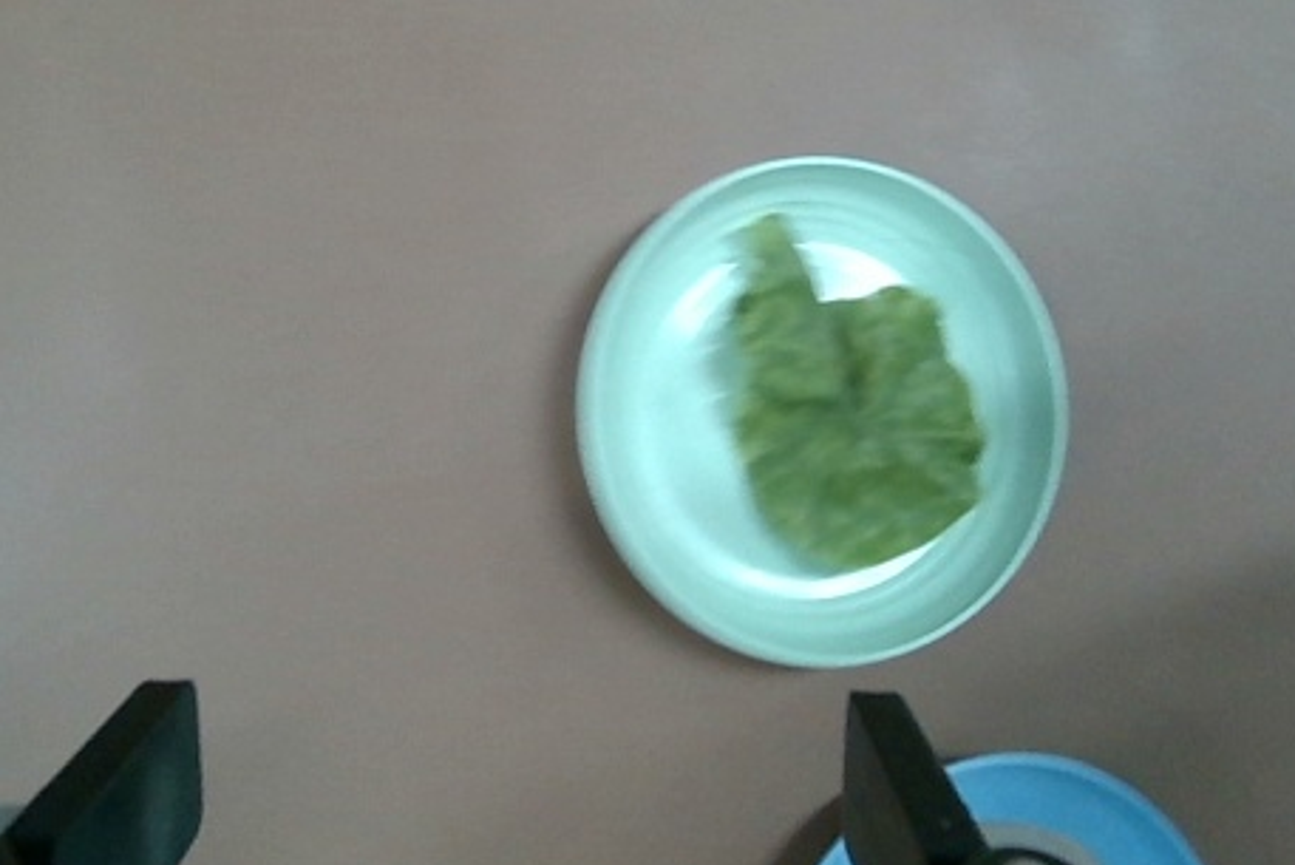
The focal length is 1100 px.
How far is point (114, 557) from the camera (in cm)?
41.8
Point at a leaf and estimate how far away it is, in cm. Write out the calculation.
Position in the image: (857, 429)
Edges: (734, 416), (946, 351)
Span in the image = √((946 - 734)² + (416 - 351)²) = 222 px
True span ≈ 9.3 cm
Distance = focal length × true span / span in the image = 1100 × 9.3 / 222 = 46.1 cm
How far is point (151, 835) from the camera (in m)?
0.136
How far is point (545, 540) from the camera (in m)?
0.447
